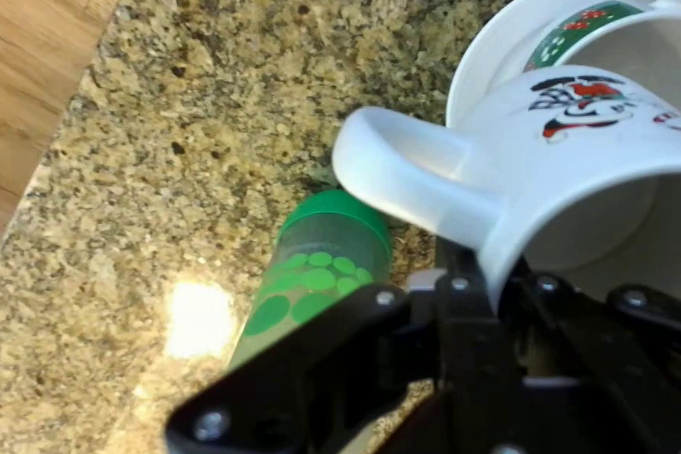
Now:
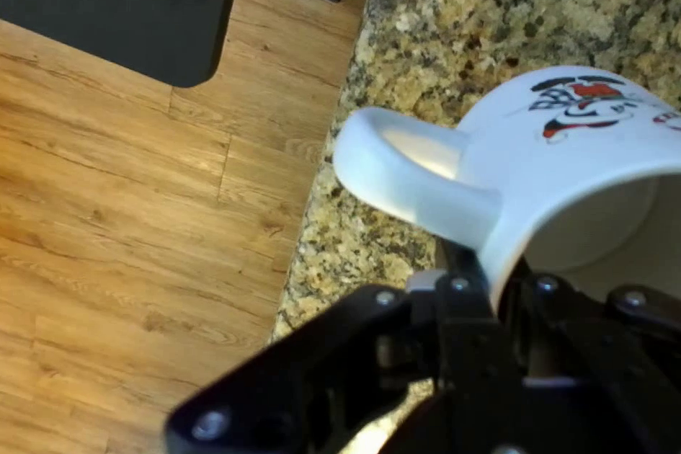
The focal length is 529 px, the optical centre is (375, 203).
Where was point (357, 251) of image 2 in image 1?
[166, 29]
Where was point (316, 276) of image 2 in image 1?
[126, 41]
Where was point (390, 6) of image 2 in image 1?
out of view
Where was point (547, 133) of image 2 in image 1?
moved
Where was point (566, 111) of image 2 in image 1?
moved
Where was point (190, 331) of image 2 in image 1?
[25, 141]
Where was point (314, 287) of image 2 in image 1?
[122, 52]
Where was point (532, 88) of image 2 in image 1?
moved
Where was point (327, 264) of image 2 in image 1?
[137, 33]
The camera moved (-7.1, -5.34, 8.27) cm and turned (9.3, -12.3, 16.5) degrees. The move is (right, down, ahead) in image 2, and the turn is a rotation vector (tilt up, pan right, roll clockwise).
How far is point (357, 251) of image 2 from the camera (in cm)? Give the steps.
Match in image 1: (166, 29)
Lens distortion: small
Corrected for the turn = (166, 29) rotated by (-9.3, 12.3, -16.5) degrees = (267, 171)
Disparity in x = 267 - 357 = -90 px
Pixels from centre = 267 - 375 = -108 px
Depth = (focal length * move right - pixels from centre * move ahead) / disparity = (529 * (-7.1) - (-108) * 8.27) / (-90) = (-3755.9 - (-893.16)) / (-90) = -2862.74 / (-90) = 31.8 cm
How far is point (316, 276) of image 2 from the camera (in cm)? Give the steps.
Match in image 1: (126, 41)
Lens distortion: small
Corrected for the turn = (126, 41) rotated by (-9.3, 12.3, -16.5) degrees = (237, 193)
Disparity in y = 193 - 276 = -83 px
Pixels from centre = 193 - 203 = -10 px
Depth = (focal length * move down - pixels from centre * move ahead) / disparity = (529 * (-5.34) - (-10) * 8.27) / (-83) = (-2824.86 - (-82.7)) / (-83) = -2742.16 / (-83) = 33.0 cm
